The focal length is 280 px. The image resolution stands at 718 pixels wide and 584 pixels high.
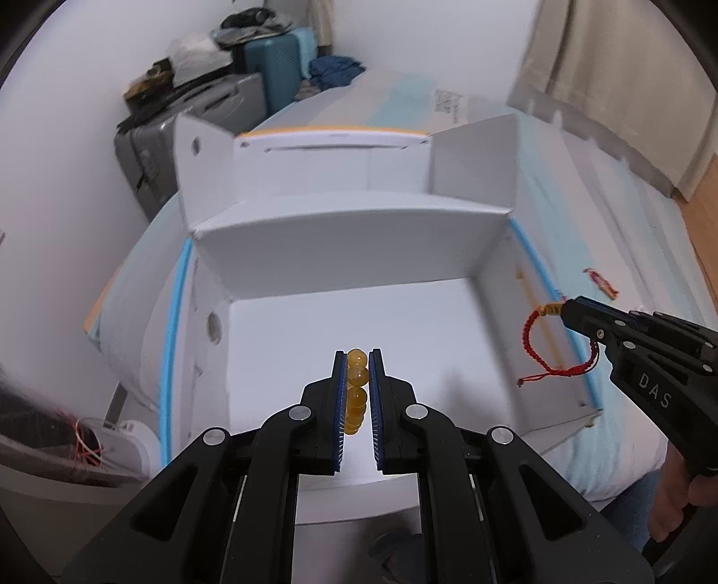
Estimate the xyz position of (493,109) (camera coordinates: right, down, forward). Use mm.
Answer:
(552, -747, 827)

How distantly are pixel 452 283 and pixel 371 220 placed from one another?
16.3 cm

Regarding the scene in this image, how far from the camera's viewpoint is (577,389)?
18.1cm

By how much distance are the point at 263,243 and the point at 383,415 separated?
217 millimetres

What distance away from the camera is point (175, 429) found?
144mm

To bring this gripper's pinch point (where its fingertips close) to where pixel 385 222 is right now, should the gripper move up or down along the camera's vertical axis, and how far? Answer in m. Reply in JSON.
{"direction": "up", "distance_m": 0.105}

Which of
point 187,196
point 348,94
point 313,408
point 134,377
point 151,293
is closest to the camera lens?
point 313,408

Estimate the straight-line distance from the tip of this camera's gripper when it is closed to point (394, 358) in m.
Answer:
0.175

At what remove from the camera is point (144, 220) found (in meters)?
0.681

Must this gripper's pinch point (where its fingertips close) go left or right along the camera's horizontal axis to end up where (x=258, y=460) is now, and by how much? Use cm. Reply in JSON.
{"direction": "left", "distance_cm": 2.4}

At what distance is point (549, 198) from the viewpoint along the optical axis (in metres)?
0.539

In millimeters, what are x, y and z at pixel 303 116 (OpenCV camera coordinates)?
(-159, -531, 686)

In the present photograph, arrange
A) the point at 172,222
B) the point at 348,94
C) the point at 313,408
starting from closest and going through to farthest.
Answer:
1. the point at 313,408
2. the point at 172,222
3. the point at 348,94

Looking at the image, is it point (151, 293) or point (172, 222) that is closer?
point (151, 293)

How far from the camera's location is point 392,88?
0.836 metres

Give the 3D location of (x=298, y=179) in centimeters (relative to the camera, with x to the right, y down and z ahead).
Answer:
(-9.9, -19.3, 42.8)

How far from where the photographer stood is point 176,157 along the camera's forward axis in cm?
18.9

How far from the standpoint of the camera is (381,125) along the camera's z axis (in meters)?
0.665

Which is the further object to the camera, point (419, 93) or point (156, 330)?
point (419, 93)

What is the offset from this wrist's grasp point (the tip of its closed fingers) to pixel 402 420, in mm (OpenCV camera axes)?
(14, 2, -56)

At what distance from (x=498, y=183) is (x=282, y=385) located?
33.9 cm

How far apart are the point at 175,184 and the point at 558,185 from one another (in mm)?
1042

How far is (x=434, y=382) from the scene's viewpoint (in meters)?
0.285

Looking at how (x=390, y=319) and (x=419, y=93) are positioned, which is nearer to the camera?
(x=390, y=319)

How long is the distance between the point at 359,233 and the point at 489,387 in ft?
0.739

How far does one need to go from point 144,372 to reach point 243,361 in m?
0.161

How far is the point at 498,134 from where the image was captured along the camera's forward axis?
10.38 inches
